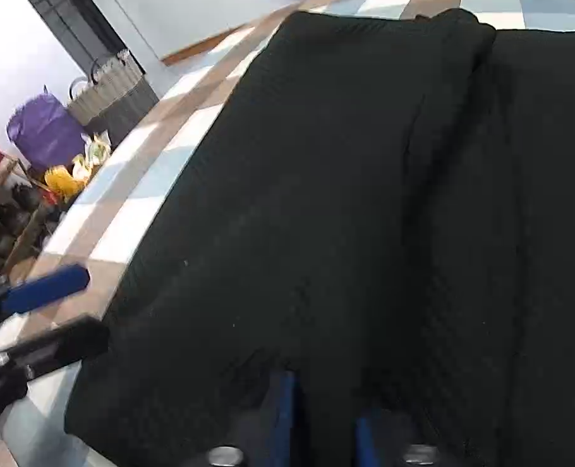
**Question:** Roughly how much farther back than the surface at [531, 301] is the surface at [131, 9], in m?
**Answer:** 2.45

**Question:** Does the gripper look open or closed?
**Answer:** It looks open.

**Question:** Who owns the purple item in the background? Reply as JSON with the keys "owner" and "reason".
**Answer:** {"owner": null, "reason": "The photo doesn't show who owns it, so I can't tell."}

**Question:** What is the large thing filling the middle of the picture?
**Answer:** A piece of black fabric, likely clothing.

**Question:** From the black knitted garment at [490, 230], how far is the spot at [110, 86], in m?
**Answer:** 1.75

